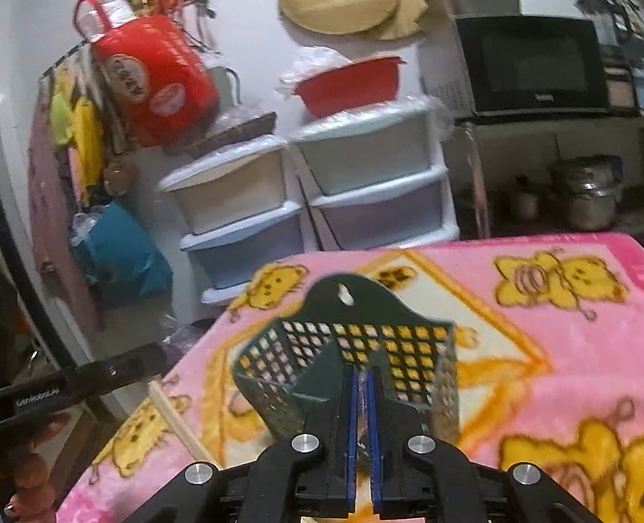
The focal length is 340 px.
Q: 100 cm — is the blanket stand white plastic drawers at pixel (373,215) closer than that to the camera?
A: Yes.
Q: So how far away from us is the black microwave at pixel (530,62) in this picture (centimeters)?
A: 58.9 cm.
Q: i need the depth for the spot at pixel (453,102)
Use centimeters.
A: 78.2 cm.
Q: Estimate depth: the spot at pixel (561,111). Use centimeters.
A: 61.1 cm.
